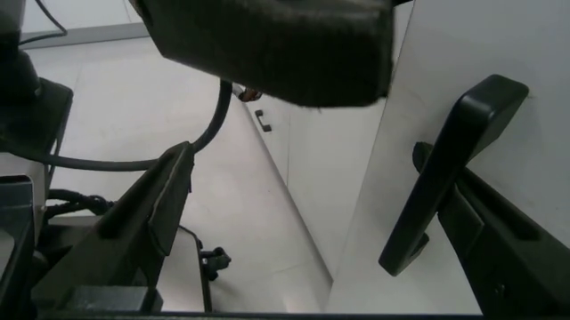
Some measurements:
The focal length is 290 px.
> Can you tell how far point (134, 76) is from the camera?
1.504 metres from the camera.
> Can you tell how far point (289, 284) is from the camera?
0.731 metres from the camera.
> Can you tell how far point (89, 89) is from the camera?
1.421 metres from the camera.
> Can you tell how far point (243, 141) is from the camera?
1.130 metres from the camera.
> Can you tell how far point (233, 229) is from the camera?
0.845 metres from the camera.
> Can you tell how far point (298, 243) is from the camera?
0.815 metres from the camera.
